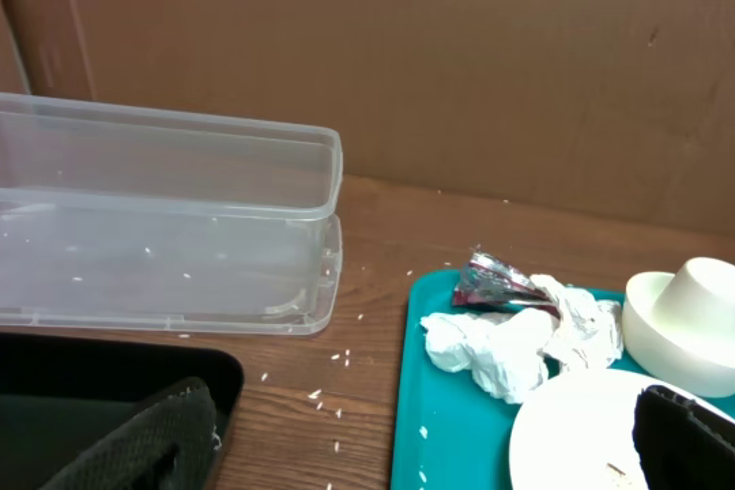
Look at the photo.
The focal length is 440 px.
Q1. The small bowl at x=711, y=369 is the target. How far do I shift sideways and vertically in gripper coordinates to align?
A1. 20.3cm to the right, 14.4cm down.

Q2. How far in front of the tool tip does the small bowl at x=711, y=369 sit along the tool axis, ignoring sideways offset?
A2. Roughly 17.2cm.

